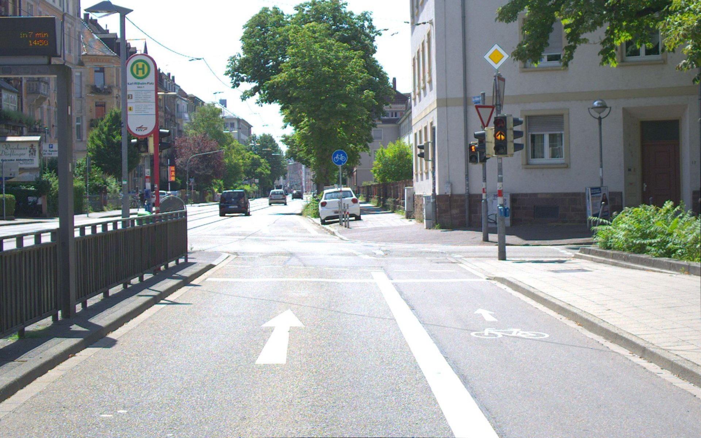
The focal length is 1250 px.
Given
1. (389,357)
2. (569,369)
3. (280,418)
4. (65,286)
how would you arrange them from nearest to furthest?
(280,418)
(569,369)
(389,357)
(65,286)

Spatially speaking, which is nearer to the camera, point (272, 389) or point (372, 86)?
point (272, 389)

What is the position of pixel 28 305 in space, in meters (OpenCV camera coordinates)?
(-2.88, 0.82, 11.28)

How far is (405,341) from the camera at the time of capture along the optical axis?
41.4ft

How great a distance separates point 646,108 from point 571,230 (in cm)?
452

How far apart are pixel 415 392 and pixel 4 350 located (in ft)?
12.0

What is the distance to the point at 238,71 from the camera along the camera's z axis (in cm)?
7732

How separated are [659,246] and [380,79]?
2264 inches

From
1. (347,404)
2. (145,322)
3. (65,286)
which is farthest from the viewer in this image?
(145,322)

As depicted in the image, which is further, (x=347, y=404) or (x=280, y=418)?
(x=347, y=404)

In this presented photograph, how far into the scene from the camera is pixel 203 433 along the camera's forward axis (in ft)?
25.7

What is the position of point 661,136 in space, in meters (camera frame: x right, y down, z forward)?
(9.89, -2.45, 39.56)

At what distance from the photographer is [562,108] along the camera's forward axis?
38611 mm

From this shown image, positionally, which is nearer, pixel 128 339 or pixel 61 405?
pixel 61 405

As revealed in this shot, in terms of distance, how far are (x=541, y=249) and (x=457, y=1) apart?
1262cm

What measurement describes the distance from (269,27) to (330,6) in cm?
407

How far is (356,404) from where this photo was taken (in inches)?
347

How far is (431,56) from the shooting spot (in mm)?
47823

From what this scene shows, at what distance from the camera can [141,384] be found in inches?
388

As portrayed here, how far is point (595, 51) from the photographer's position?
38141 millimetres

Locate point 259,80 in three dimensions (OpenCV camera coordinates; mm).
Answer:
(-5654, -8500, 79802)

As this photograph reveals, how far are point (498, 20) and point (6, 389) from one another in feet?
104

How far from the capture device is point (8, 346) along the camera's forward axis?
1062 cm
